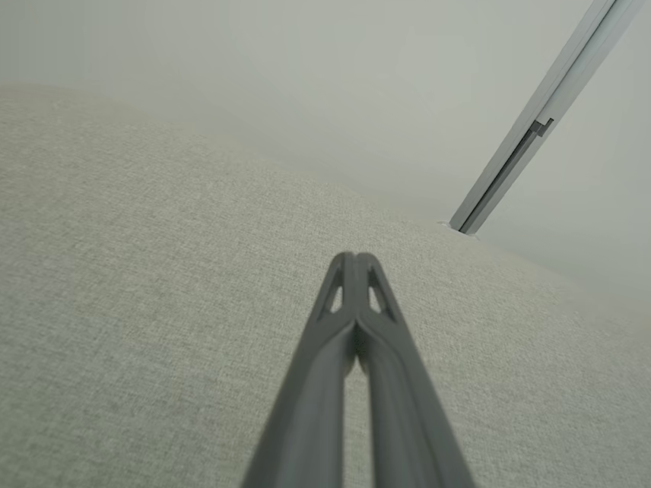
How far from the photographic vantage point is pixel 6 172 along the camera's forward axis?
0.262 m

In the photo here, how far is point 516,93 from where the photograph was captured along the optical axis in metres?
0.604

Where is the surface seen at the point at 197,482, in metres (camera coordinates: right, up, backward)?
(-0.052, -0.097, -0.156)

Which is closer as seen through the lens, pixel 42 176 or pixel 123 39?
pixel 42 176

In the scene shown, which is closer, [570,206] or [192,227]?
[192,227]

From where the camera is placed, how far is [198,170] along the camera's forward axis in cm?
34.5

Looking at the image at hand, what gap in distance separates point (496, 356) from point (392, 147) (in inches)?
19.79

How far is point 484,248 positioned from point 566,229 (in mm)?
426

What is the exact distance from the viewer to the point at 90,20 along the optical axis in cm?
67.0

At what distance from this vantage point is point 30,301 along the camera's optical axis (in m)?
0.192

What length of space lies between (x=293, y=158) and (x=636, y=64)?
24.22 inches

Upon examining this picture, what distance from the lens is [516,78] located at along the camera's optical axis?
0.593 m

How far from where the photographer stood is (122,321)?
0.200 metres

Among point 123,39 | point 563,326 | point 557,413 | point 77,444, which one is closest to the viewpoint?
point 77,444

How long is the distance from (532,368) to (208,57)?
685 millimetres

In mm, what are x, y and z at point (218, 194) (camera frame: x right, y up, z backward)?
(-88, 42, -321)

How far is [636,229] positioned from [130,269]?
883 millimetres

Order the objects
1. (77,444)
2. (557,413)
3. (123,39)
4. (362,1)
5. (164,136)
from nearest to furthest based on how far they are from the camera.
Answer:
(77,444)
(557,413)
(164,136)
(362,1)
(123,39)

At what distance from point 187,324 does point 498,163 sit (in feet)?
2.127

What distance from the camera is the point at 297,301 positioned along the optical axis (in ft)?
0.810

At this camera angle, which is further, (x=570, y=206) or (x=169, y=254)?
(x=570, y=206)

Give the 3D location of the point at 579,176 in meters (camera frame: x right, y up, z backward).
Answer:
(0.486, 0.129, -0.660)

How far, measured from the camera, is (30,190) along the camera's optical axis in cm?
25.3
